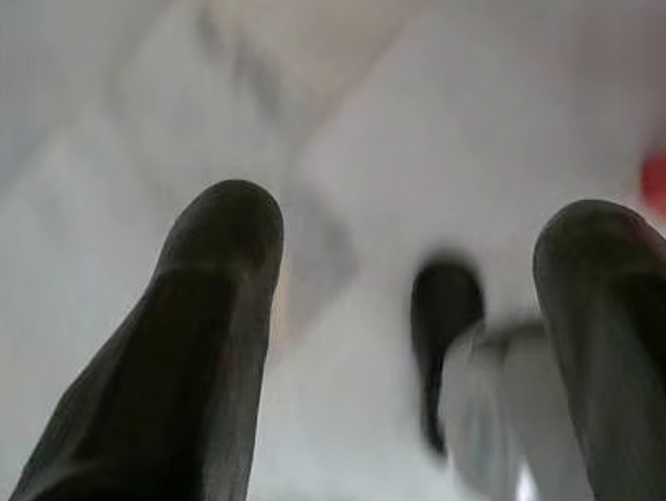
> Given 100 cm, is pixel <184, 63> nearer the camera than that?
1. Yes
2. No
1
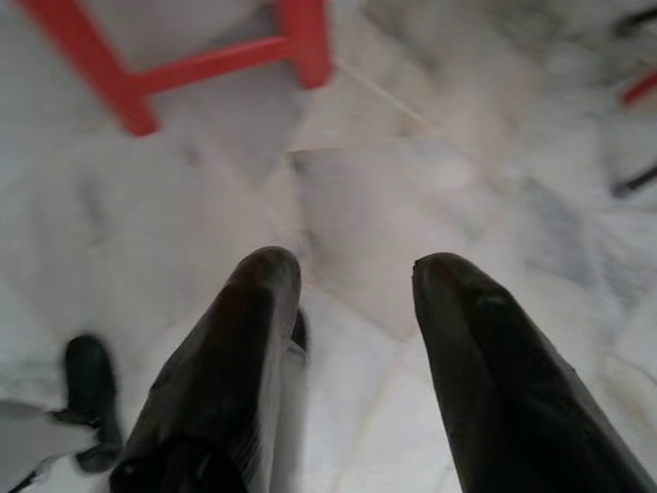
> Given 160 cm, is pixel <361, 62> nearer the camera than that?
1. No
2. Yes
2
